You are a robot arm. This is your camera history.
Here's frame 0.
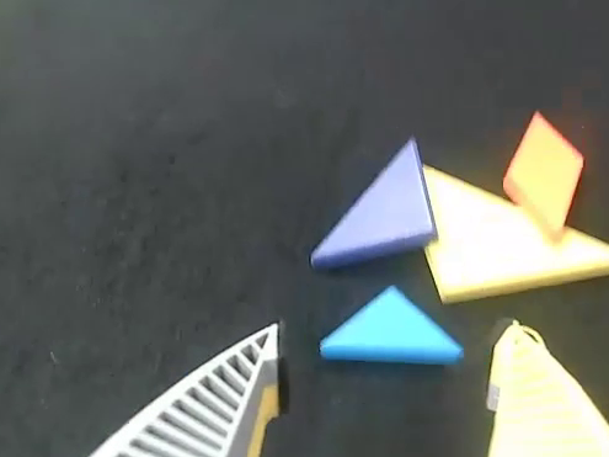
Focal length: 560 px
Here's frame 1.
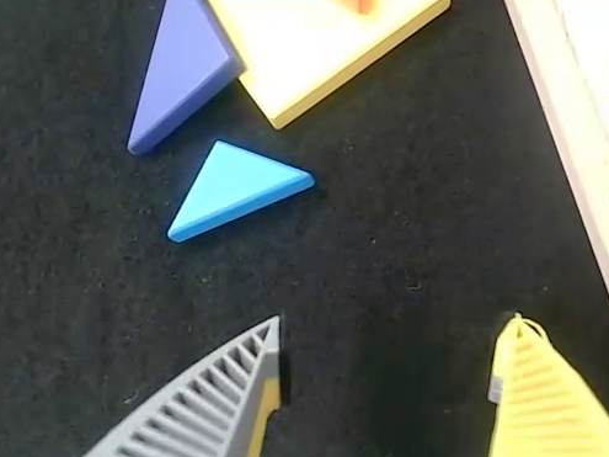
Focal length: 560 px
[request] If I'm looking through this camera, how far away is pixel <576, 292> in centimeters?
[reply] I'd say 14.6 cm.
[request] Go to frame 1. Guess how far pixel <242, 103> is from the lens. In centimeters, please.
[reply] Looks like 19.1 cm.
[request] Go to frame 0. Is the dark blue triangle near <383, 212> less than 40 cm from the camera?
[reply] Yes
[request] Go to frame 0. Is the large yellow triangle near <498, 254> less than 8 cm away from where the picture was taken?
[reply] No
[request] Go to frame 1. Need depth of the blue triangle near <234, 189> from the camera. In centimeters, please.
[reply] That's 17.2 cm.
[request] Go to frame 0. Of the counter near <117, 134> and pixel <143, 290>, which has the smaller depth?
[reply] Looks like pixel <143, 290>.
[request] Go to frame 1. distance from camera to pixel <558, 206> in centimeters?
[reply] The depth is 15.3 cm.
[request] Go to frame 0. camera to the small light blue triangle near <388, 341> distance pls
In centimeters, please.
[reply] Roughly 18.8 cm.
